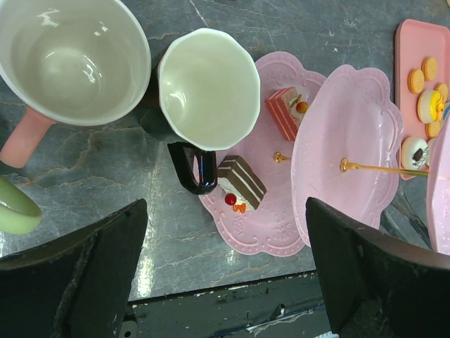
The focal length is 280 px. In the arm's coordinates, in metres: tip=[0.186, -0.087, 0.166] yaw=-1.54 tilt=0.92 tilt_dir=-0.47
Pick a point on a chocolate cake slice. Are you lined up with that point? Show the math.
Chocolate cake slice: pixel (238, 179)
Going straight down, the gripper lands at: (143, 177)
Gap right in the picture ≈ 0.098 m
Gap up in the picture ≈ -0.006 m
Picture right, in the arm's axes = (cos(yaw), sin(yaw)) = (cos(-1.54), sin(-1.54)) = (0.031, -1.000)
Picture up, in the arm's axes = (-sin(yaw), cos(yaw)) = (1.000, 0.031)
Move = gap right * picture right + gap up * picture up = 0.098 * (0.031, -1.000) + (-0.006) * (1.000, 0.031) = (-0.003, -0.098) m
New position = tip + move = (0.186, -0.087) + (-0.003, -0.098) = (0.183, -0.185) m
Length of the move = sqrt((-0.003)^2 + (-0.098)^2) = 0.098 m
Lined up (within 0.02 m)? 0.098 >= 0.02, so no
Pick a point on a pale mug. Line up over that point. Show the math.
Pale mug: pixel (75, 60)
Going straight down, the gripper lands at: (143, 177)
Gap right in the picture ≈ -0.059 m
Gap up in the picture ≈ 0.107 m
Picture right, in the arm's axes = (cos(yaw), sin(yaw)) = (cos(-1.54), sin(-1.54)) = (0.031, -1.000)
Picture up, in the arm's axes = (-sin(yaw), cos(yaw)) = (1.000, 0.031)
Move = gap right * picture right + gap up * picture up = -0.059 * (0.031, -1.000) + 0.107 * (1.000, 0.031) = (0.105, 0.062) m
New position = tip + move = (0.186, -0.087) + (0.105, 0.062) = (0.291, -0.025) m
Length of the move = sqrt(0.105^2 + 0.062^2) = 0.122 m
Already lined up (within 0.02 m)? 0.122 >= 0.02, so no
